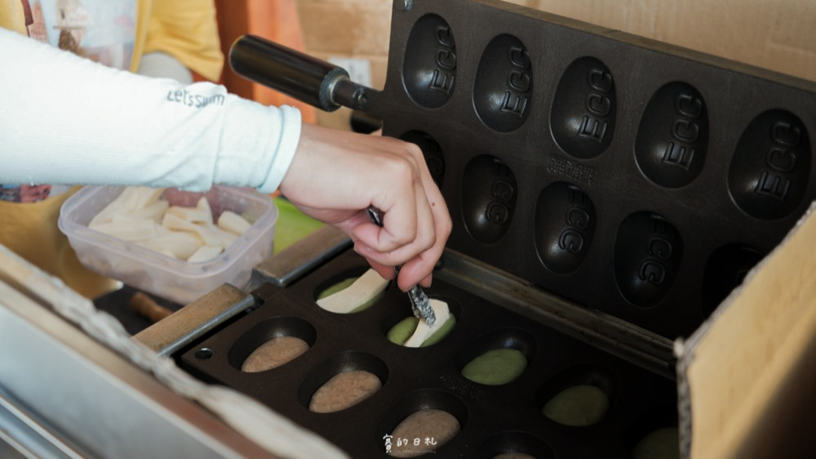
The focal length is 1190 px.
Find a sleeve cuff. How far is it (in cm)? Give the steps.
Pixel: (283, 149)
Endpoints: (270, 192), (294, 108)
Span in the image = sqrt((294 - 270)^2 + (192 - 108)^2) = 87 px
Real span ≈ 6.2 cm
Depth = focal length * real span / span in the image = 1190 * 6.2 / 87 = 84.8 cm
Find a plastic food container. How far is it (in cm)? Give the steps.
Pixel: (165, 266)
Endpoints: (70, 243), (271, 248)
Span in the image = sqrt((271 - 70)^2 + (248 - 243)^2) = 201 px
Real span ≈ 19.4 cm
Depth = focal length * real span / span in the image = 1190 * 19.4 / 201 = 114.9 cm
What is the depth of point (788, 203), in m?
0.797
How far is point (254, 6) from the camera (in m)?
1.612
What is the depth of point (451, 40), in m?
0.925
